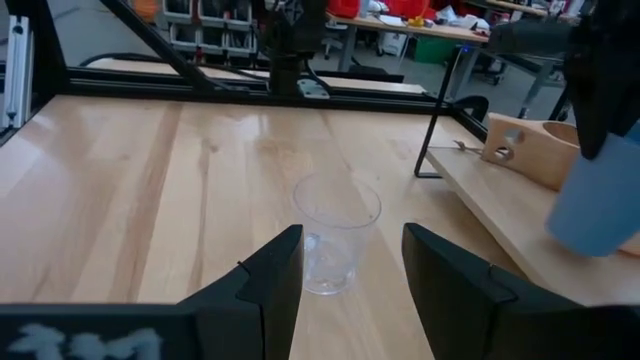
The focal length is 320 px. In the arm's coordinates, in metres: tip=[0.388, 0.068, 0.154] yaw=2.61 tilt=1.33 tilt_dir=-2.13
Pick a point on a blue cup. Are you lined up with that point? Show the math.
Blue cup: at (594, 216)
Where the gripper would land if lowered straight down: below the image
Gap right in the image ≈ 0.232 m
Gap up in the image ≈ 0.130 m
Image right, in the arm's axes = (cos(yaw), sin(yaw)) = (cos(2.61), sin(2.61)) = (-0.862, 0.507)
Image up, in the arm's axes = (-sin(yaw), cos(yaw)) = (-0.507, -0.862)
Move = gap right * image right + gap up * image up = 0.232 * (-0.862, 0.507) + 0.130 * (-0.507, -0.862) = (-0.266, 0.006) m
New position = tip + move = (0.388, 0.068) + (-0.266, 0.006) = (0.122, 0.074) m
Distance to move = sqrt((-0.266)^2 + 0.006^2) = 0.266 m
Lined up (within 0.02 m)? 0.266 >= 0.02, so no
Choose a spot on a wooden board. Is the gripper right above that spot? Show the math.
Wooden board: at (510, 203)
Where the gripper would land if lowered straight down: below the image
Gap right in the image ≈ 0.222 m
Gap up in the image ≈ 0.211 m
Image right, in the arm's axes = (cos(yaw), sin(yaw)) = (cos(2.61), sin(2.61)) = (-0.862, 0.507)
Image up, in the arm's axes = (-sin(yaw), cos(yaw)) = (-0.507, -0.862)
Move = gap right * image right + gap up * image up = 0.222 * (-0.862, 0.507) + 0.211 * (-0.507, -0.862) = (-0.298, -0.069) m
New position = tip + move = (0.388, 0.068) + (-0.298, -0.069) = (0.090, -0.001) m
Distance to move = sqrt((-0.298)^2 + (-0.069)^2) = 0.306 m
Lined up (within 0.02 m)? 0.306 >= 0.02, so no
